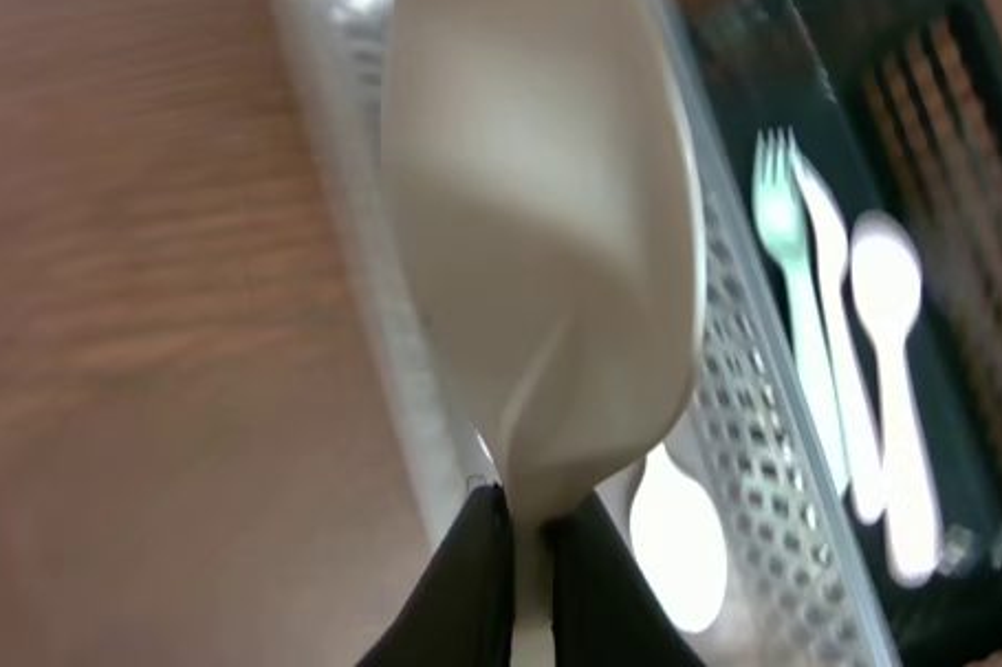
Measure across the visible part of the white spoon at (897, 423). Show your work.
True size: about 16.4 cm
Edge pixels: (881, 215), (911, 586)
Size in the image = sqrt((911 - 881)^2 + (586 - 215)^2) = 372 px
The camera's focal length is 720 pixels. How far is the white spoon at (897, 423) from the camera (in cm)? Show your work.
Depth = focal length * true size / size in the image = 720 * 16.4 / 372 = 31.7 cm
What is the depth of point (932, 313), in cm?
32.5
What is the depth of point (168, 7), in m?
0.324
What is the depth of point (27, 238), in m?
0.302
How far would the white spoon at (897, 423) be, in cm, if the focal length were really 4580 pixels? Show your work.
Depth = focal length * true size / size in the image = 4580 * 16.4 / 372 = 201.9 cm
